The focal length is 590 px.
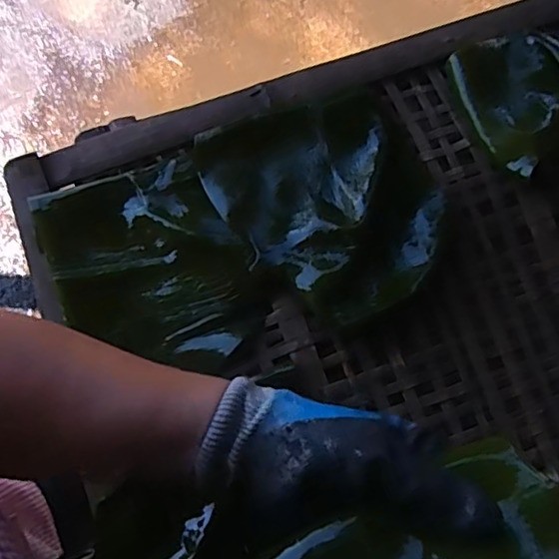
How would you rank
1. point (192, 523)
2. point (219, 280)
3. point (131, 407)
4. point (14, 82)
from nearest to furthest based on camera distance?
point (131, 407)
point (192, 523)
point (219, 280)
point (14, 82)

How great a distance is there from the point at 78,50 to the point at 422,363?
1.365m

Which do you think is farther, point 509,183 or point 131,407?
point 509,183

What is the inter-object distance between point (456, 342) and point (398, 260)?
0.086m

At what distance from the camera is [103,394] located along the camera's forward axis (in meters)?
0.318

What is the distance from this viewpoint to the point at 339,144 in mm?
509

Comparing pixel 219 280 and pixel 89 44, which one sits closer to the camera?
pixel 219 280

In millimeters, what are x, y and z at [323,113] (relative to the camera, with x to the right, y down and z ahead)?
(39, -146, 518)

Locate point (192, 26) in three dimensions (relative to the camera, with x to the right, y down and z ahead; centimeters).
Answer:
(-22.7, -65.8, 153.0)

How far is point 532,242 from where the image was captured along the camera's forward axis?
50.5 cm

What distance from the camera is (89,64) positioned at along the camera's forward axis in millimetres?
1490

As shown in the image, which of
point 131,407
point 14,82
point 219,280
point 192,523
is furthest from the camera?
point 14,82

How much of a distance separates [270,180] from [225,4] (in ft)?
4.048

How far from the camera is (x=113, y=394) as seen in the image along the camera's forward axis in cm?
31.9

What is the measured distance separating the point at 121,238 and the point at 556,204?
374mm

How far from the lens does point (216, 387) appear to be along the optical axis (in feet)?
1.105

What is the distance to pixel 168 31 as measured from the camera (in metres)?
1.523

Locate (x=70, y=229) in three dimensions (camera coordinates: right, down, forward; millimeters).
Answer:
(-179, -43, 505)

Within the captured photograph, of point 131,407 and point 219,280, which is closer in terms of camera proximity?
point 131,407

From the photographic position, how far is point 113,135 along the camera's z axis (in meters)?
0.529

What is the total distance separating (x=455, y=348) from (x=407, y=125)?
0.199 meters

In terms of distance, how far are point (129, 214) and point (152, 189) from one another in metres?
0.029

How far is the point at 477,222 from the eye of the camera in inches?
19.81
